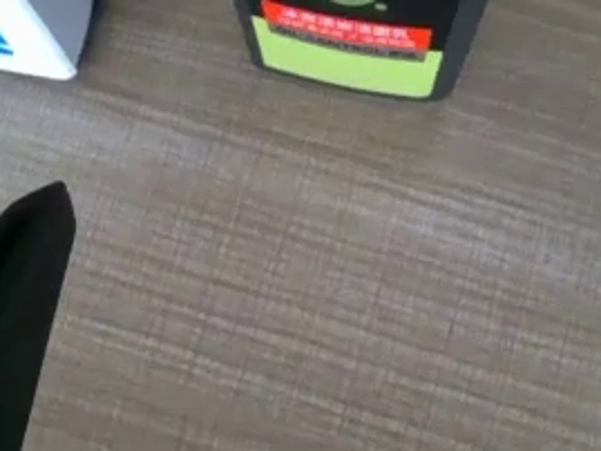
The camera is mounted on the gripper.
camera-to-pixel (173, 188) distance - 8.8 inches
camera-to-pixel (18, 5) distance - 7.5 inches
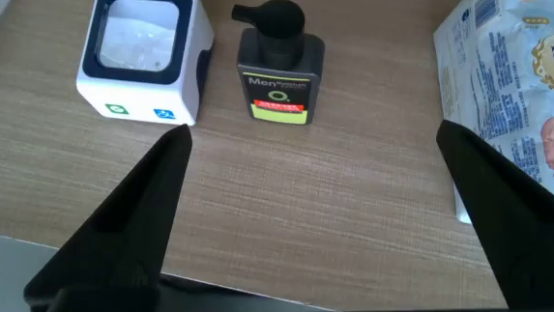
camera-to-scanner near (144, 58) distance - 10.7 inches
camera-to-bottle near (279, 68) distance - 8.8 inches
